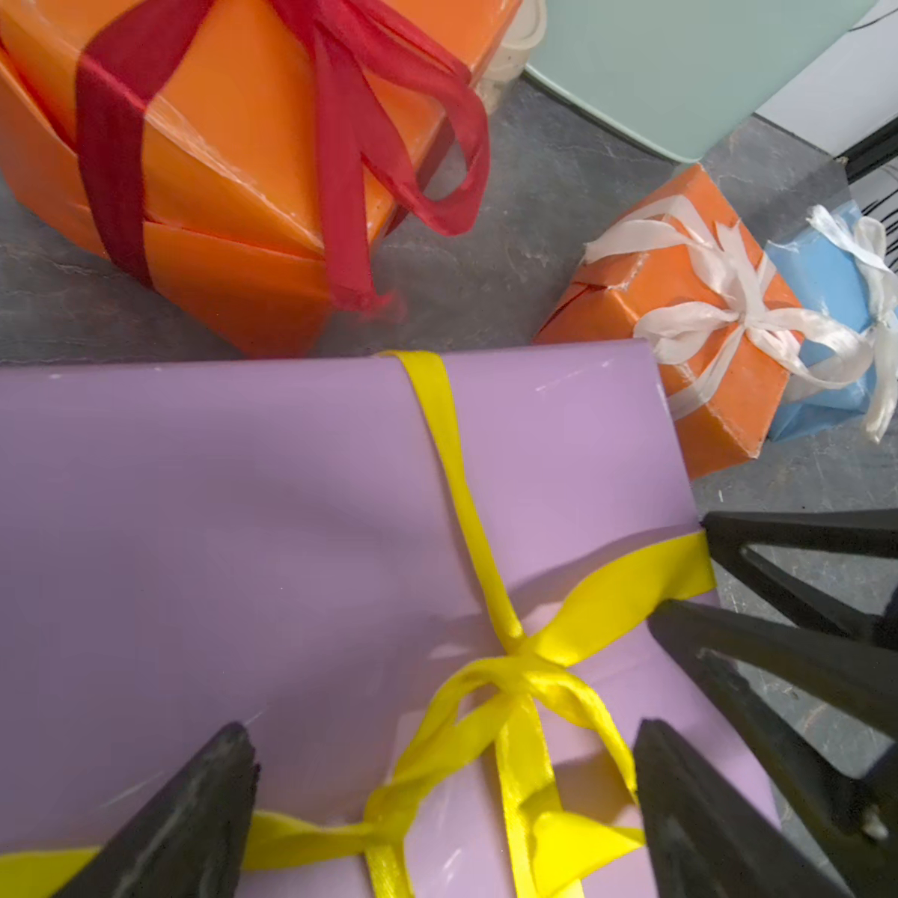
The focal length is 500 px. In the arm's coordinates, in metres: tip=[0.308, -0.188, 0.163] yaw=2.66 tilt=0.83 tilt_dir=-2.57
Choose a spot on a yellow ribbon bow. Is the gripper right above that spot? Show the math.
Yellow ribbon bow: pixel (511, 675)
Going straight down, the gripper lands at: (395, 711)
Error right in the picture ~ 0.026 m
Error up in the picture ~ 0.007 m
Picture right, in the arm's axes = (cos(yaw), sin(yaw)) = (cos(2.66), sin(2.66)) = (-0.886, 0.463)
Picture up, in the arm's axes = (-sin(yaw), cos(yaw)) = (-0.463, -0.886)
Move = error right * picture right + error up * picture up = 0.026 * (-0.886, 0.463) + 0.007 * (-0.463, -0.886) = (-0.026, 0.006) m
New position = tip + move = (0.308, -0.188) + (-0.026, 0.006) = (0.282, -0.182) m
Length of the move = sqrt((-0.026)**2 + 0.006**2) = 0.027 m
Lined up (within 0.02 m)? 0.027 >= 0.02, so no
